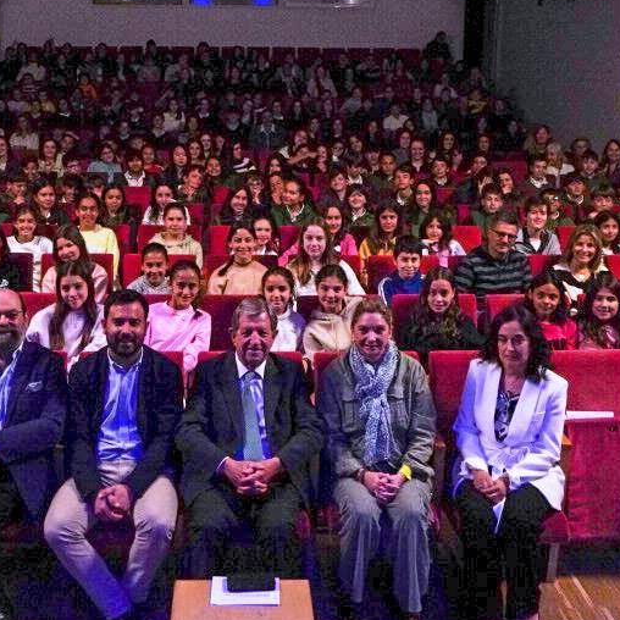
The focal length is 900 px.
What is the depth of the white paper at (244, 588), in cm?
259.4
